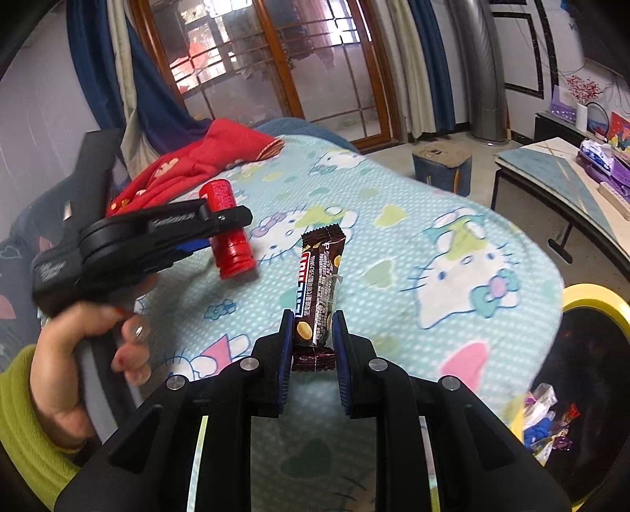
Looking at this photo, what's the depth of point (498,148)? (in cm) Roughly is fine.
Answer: 144
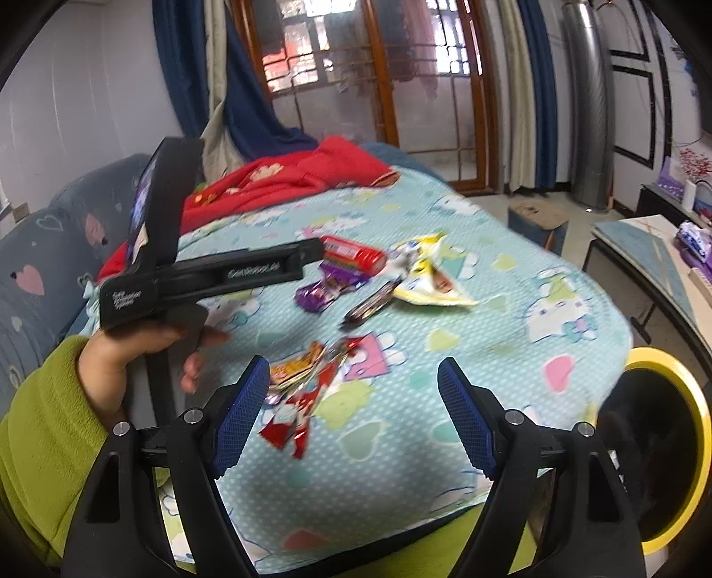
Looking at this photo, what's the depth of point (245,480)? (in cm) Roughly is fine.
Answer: 15
